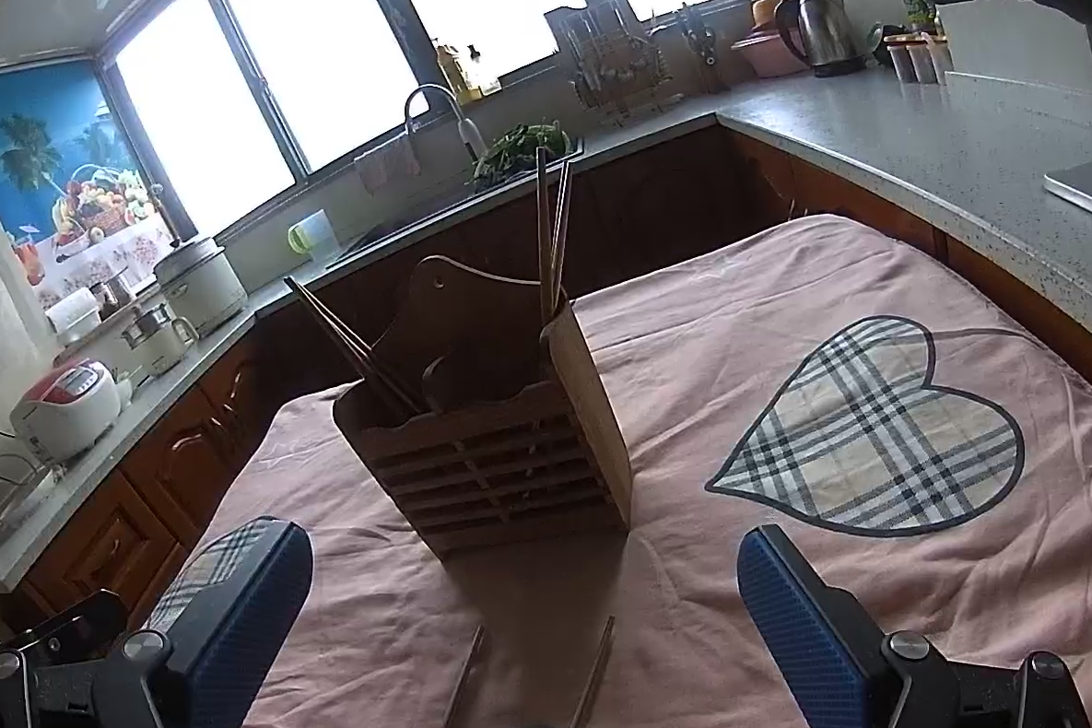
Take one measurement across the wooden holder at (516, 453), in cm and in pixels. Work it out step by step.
True span ≈ 18.2 cm
Edge pixels: (460, 264), (494, 544)
Span in the image = √((494 - 460)² + (544 - 264)²) = 282 px
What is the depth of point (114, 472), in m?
0.995
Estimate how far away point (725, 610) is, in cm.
25.4
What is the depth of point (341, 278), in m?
1.526
